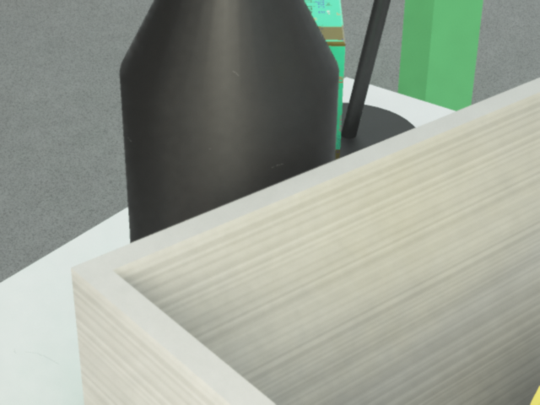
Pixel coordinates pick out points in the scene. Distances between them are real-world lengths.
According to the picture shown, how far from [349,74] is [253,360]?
2.410 m

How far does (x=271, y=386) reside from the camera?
1.370ft

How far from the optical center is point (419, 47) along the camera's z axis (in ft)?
7.387

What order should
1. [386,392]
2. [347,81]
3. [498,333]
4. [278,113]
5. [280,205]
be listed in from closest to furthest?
[280,205]
[278,113]
[386,392]
[498,333]
[347,81]

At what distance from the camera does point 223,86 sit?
405 millimetres

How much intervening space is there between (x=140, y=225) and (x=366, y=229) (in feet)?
0.318

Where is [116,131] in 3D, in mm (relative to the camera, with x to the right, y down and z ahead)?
(-346, -161, 2497)

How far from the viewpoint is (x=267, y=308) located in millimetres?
397

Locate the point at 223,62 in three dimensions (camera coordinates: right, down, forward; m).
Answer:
(-0.017, -0.051, 0.405)

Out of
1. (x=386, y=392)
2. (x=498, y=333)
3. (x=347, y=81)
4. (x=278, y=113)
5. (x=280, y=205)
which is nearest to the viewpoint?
(x=280, y=205)

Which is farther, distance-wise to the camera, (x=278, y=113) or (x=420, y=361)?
(x=420, y=361)

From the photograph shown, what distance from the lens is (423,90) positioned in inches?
90.18

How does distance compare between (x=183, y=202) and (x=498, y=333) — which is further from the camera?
(x=498, y=333)

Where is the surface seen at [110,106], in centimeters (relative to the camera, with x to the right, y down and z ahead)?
(-37.7, -22.6, 260.4)

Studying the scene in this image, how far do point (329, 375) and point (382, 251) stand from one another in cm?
5.5

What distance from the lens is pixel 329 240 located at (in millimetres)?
404

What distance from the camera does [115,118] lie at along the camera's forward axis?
2.551 metres

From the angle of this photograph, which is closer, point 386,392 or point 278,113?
point 278,113

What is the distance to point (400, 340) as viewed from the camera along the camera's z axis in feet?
1.518

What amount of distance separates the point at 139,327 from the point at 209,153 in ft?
0.370

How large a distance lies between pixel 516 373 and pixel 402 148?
18.4 centimetres

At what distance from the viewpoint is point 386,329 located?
0.453 metres

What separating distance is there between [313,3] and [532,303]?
0.177 m
